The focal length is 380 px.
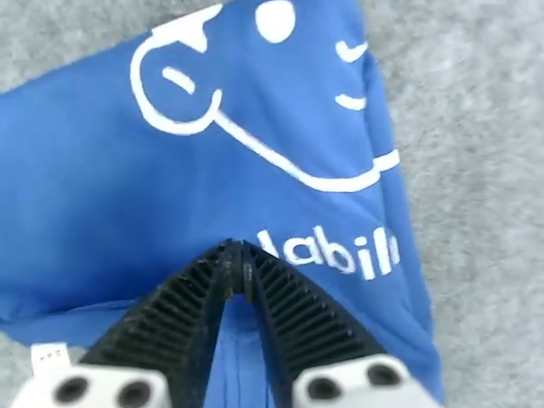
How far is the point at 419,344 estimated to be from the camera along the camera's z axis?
0.149 metres

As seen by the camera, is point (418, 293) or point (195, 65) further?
point (418, 293)

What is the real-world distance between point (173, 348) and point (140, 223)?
0.206 ft

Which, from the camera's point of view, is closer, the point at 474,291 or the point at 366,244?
the point at 366,244

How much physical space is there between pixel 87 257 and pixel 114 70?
6.6 centimetres

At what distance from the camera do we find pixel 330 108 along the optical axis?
0.124 m

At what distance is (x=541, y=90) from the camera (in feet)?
0.443

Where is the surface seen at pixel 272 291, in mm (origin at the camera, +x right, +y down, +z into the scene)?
(1, 26, 108)

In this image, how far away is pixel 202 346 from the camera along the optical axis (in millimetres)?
96

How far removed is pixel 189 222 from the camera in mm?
139

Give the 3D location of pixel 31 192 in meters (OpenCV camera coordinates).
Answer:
(-0.080, -0.002, 0.132)

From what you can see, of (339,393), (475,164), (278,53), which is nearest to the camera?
(339,393)

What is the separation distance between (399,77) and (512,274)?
100mm

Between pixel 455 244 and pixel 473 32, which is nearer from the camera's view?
pixel 473 32

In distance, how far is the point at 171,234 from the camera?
13.9 centimetres

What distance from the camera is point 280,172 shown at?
13.3 cm

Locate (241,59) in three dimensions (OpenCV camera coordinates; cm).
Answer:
(-0.8, -4.3, 12.1)

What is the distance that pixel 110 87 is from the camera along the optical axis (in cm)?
12.3

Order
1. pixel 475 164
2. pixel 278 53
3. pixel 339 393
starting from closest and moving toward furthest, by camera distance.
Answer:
pixel 339 393
pixel 278 53
pixel 475 164

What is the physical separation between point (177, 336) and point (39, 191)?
79 millimetres

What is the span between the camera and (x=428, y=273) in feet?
0.546
